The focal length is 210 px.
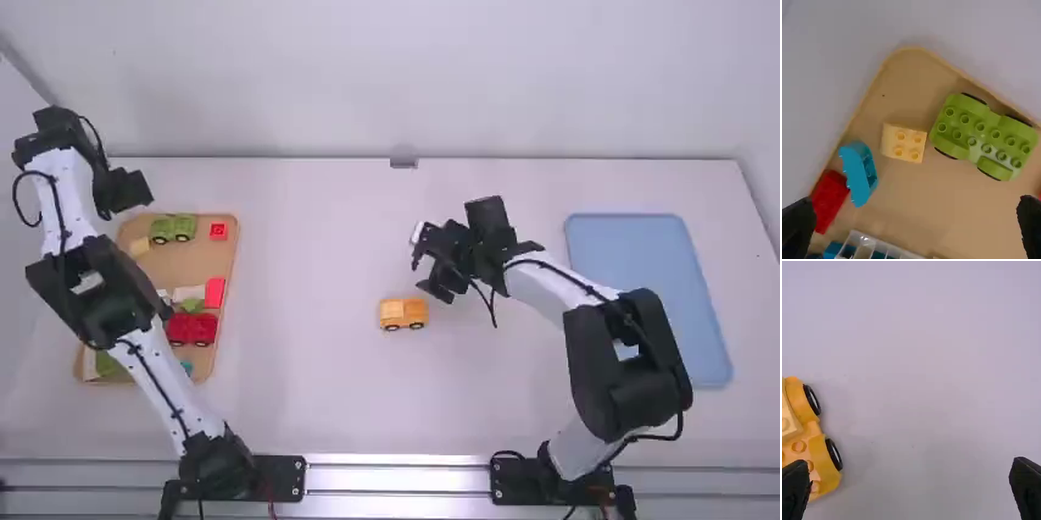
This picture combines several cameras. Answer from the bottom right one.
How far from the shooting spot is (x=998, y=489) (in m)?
0.194

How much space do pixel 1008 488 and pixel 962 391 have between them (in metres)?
0.101

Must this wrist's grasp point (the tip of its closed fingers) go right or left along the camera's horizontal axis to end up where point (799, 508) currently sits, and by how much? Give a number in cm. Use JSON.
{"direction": "left", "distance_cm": 4.6}

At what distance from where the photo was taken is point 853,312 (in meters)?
0.219

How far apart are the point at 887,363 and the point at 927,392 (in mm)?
49

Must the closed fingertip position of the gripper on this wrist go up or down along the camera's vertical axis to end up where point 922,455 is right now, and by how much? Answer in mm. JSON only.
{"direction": "down", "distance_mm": 22}

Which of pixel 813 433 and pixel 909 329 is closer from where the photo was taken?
pixel 813 433

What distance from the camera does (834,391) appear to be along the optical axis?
7.58 inches

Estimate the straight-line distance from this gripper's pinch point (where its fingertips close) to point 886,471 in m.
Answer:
0.095

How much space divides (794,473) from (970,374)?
18.4cm

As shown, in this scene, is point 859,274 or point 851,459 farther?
point 859,274

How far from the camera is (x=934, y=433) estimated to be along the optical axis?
0.198m

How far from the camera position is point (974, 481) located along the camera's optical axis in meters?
0.192

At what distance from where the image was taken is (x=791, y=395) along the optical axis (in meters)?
0.156

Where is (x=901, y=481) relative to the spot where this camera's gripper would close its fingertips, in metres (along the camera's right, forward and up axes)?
(-0.008, 0.086, -0.042)

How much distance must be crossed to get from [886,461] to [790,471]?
0.363 feet

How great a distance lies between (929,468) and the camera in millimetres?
188

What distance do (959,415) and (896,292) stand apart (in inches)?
5.95

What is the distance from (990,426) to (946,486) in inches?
2.87

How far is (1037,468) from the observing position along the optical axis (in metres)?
0.078

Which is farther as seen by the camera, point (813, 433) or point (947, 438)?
point (947, 438)

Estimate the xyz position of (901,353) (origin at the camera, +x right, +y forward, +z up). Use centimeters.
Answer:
(-1.0, 21.6, 3.7)

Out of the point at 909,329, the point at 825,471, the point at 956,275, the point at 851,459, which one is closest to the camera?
the point at 825,471

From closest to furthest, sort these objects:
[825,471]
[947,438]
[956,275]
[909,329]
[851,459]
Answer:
[825,471]
[851,459]
[947,438]
[909,329]
[956,275]

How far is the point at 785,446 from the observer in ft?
0.501

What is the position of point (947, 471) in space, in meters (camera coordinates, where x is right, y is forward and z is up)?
(0.033, 0.190, -0.073)

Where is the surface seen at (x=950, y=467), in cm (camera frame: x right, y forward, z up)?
(3.6, 19.1, -7.0)
